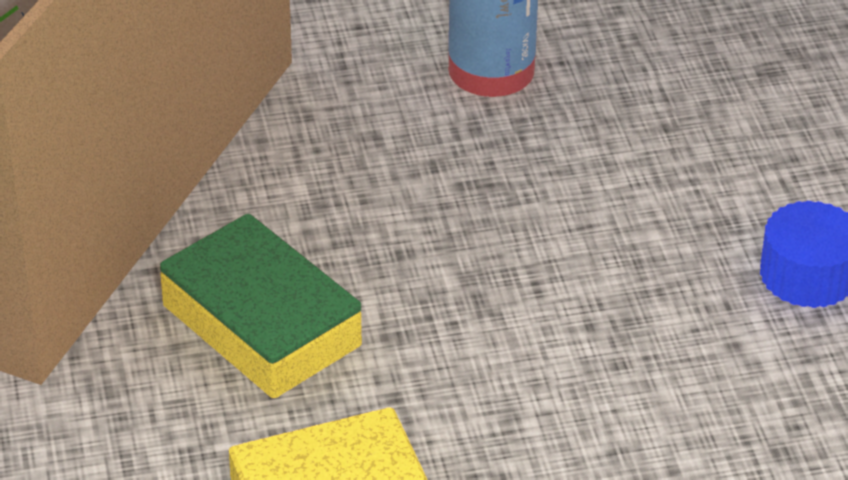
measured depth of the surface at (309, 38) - 1.60 metres
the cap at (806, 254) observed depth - 1.42 metres
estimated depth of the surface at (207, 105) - 1.48 metres
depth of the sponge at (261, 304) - 1.38 metres
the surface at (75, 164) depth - 1.35 metres
